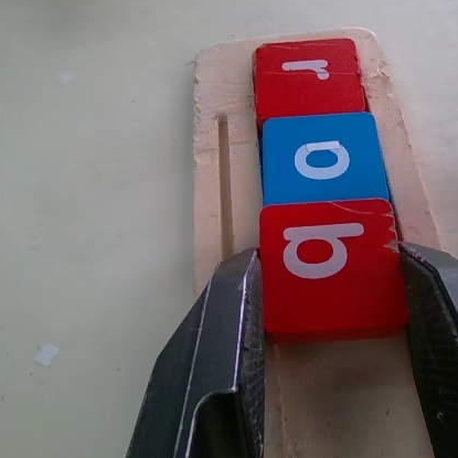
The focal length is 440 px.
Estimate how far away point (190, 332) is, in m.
0.069
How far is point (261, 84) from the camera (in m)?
0.128
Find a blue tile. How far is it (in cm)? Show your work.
Pixel: (321, 158)
Endpoints: (263, 161), (381, 155)
Span in pixels = √((381 - 263)² + (161 - 155)²) = 118 px
Actual span ≈ 2.9 cm
Depth = focal length × actual span / span in pixels = 440 × 2.9 / 118 = 10.8 cm
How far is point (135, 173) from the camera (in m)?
0.123
